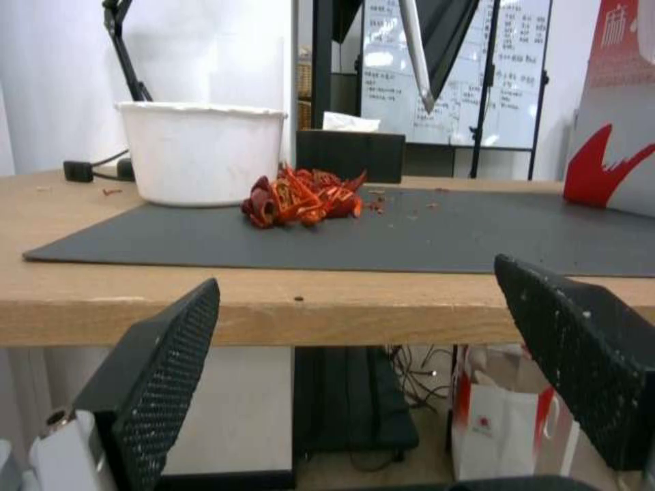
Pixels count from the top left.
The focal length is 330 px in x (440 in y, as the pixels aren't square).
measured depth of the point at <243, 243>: 11.5 inches
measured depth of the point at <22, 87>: 29.8 inches
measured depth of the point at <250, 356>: 36.8 inches
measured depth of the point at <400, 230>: 13.7 inches
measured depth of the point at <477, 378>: 40.0 inches
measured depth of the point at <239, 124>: 15.0 inches
